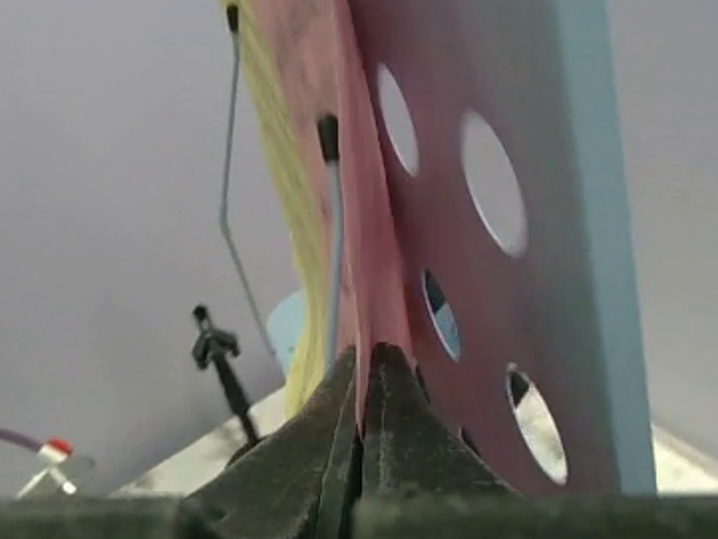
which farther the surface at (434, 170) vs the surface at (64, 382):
The surface at (64, 382).
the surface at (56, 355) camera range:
95.0 cm.
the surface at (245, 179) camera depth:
102.0 cm.
